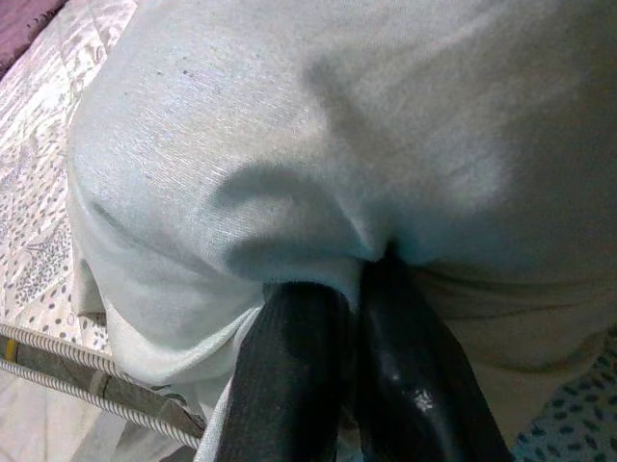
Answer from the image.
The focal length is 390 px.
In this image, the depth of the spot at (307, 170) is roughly 0.061 meters.
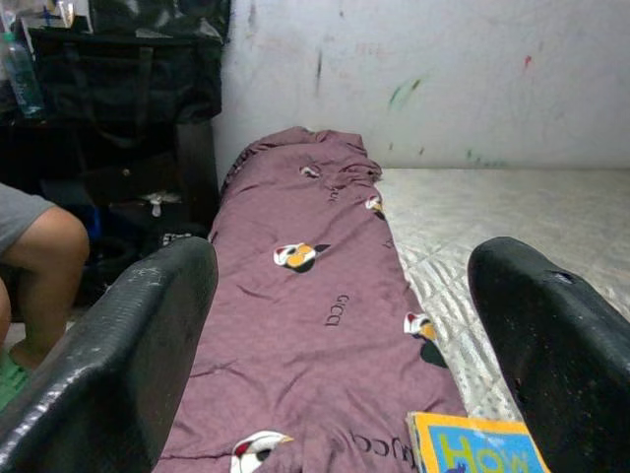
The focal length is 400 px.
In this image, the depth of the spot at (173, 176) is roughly 1.122 meters.
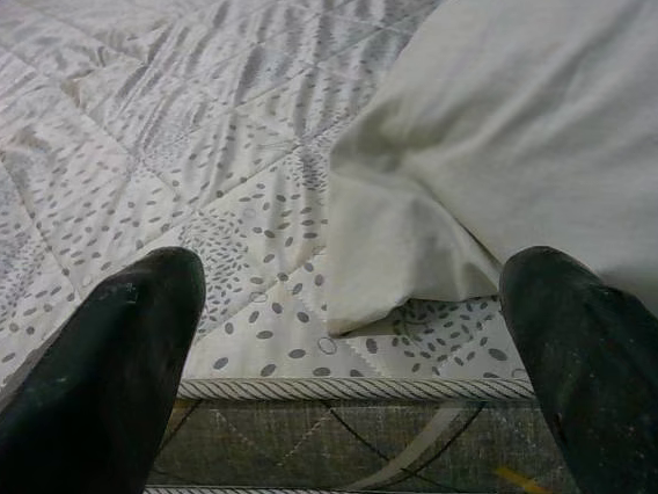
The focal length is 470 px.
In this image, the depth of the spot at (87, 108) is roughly 0.499 meters.
